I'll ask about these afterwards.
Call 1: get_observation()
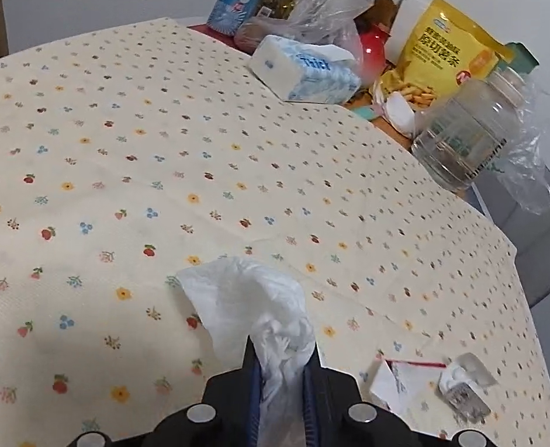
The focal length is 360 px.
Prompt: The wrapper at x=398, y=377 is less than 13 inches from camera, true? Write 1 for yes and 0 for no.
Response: 1

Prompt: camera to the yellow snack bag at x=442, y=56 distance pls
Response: Around 24.8 inches.

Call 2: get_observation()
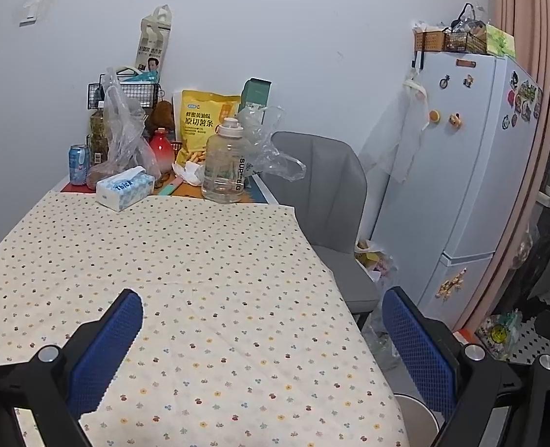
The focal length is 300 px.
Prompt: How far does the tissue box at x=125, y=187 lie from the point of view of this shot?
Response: About 25.7 inches.

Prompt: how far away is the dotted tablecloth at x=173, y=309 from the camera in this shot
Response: The camera is 16.8 inches from the dotted tablecloth at x=173, y=309.

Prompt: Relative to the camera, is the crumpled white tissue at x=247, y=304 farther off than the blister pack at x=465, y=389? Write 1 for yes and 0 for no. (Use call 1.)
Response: 0

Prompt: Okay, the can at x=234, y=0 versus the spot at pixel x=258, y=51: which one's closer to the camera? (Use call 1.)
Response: Should be the spot at pixel x=258, y=51.

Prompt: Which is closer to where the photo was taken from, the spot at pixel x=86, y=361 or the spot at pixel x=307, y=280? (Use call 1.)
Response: The spot at pixel x=86, y=361, by the look of it.

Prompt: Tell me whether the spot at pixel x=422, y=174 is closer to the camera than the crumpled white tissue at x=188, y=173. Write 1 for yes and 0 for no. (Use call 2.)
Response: 0

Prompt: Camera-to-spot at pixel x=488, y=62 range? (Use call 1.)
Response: About 23.4 inches from the camera.

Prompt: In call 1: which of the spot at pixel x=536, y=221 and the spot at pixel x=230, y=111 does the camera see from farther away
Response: The spot at pixel x=536, y=221 is the farther one.

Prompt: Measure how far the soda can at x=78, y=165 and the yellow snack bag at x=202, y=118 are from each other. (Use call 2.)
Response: ~17.0 inches

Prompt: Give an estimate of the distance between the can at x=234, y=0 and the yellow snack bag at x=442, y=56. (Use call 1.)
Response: They're about 16.8 inches apart.

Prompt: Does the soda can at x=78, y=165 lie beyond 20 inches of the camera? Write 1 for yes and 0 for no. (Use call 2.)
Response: 1

